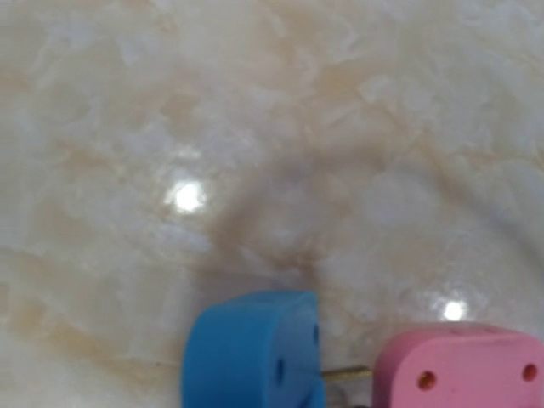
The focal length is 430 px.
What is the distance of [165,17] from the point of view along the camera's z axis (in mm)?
132

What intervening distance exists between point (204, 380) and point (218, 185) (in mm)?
59

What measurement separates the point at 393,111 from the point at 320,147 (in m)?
0.028

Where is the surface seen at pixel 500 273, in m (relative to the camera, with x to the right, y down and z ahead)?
(0.079, 0.023, 0.135)

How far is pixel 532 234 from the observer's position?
138mm

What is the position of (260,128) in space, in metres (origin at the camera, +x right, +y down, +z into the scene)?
(-0.002, -0.023, 0.132)

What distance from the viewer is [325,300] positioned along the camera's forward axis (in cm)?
12.8

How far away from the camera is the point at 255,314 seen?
92mm

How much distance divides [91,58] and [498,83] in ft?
0.462

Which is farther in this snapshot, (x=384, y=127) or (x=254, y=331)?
(x=384, y=127)

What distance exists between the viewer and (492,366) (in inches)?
4.51

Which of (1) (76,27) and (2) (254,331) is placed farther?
(1) (76,27)

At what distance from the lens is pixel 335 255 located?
13.0cm

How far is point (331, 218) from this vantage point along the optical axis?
131 mm

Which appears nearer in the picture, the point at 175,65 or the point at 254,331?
the point at 254,331

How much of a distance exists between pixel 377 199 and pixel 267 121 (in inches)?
1.65

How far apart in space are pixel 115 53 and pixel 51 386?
0.344 feet

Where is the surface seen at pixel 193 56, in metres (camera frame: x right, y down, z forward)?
(-0.023, -0.047, 0.132)

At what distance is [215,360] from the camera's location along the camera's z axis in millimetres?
87

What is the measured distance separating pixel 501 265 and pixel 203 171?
0.339 ft

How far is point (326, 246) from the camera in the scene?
0.130 meters
